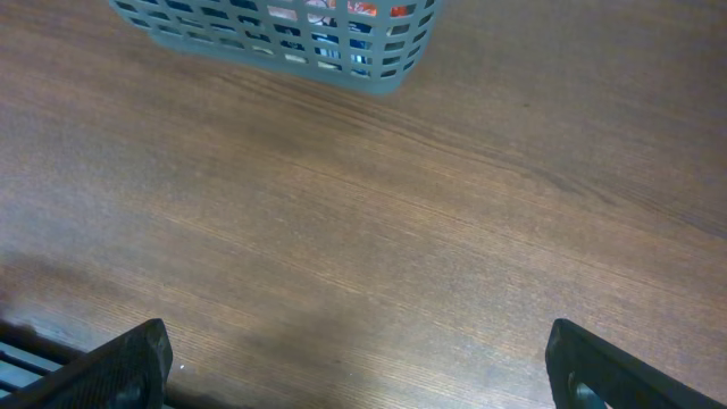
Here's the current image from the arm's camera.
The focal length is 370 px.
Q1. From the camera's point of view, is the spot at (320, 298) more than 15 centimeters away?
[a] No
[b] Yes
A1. [b]

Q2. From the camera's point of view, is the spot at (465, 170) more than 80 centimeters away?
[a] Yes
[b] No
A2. [b]

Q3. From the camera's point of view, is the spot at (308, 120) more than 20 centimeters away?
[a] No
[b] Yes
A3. [b]

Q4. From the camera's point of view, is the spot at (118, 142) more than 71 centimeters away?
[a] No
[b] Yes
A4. [a]

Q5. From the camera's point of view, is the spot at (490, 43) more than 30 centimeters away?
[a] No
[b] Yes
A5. [b]

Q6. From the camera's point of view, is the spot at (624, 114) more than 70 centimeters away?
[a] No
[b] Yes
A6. [a]

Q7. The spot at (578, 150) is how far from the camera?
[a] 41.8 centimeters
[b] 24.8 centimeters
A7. [a]

